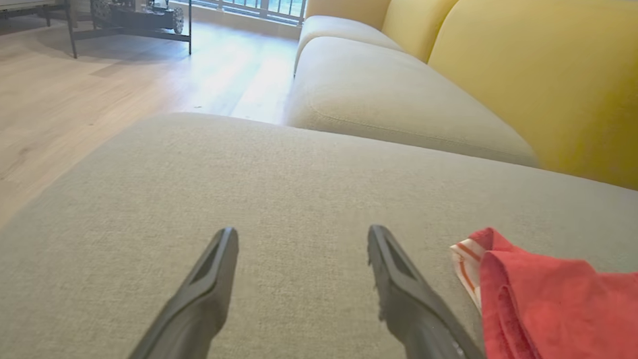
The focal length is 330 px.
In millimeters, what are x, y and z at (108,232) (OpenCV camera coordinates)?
(-165, 42, 246)

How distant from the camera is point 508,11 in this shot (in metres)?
1.051

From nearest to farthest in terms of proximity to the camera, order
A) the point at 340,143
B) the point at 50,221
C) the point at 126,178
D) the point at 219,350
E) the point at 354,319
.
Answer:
the point at 219,350, the point at 354,319, the point at 50,221, the point at 126,178, the point at 340,143

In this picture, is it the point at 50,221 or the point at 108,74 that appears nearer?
the point at 50,221

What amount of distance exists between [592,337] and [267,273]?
0.215 metres

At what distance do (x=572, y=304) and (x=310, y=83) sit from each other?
730mm

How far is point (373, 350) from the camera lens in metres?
0.205

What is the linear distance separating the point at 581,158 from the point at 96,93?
1.690m

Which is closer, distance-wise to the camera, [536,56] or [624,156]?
[624,156]

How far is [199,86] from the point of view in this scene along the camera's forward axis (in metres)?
1.666

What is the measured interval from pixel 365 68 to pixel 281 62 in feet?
5.051

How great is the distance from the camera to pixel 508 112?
3.094ft

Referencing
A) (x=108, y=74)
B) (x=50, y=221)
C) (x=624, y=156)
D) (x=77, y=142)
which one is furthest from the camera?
(x=108, y=74)

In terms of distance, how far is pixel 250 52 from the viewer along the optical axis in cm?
247.4

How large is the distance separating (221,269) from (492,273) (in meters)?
0.211

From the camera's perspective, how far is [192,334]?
6.9cm

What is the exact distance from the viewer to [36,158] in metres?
0.924

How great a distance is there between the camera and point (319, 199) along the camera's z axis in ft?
1.052

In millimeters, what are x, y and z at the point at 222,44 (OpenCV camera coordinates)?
(-763, -1073, 2576)

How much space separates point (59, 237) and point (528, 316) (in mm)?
334

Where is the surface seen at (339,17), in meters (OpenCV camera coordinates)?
(0.151, -1.187, 2.428)

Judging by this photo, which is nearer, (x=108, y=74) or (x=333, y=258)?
(x=333, y=258)

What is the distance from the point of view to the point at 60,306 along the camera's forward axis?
0.191 m
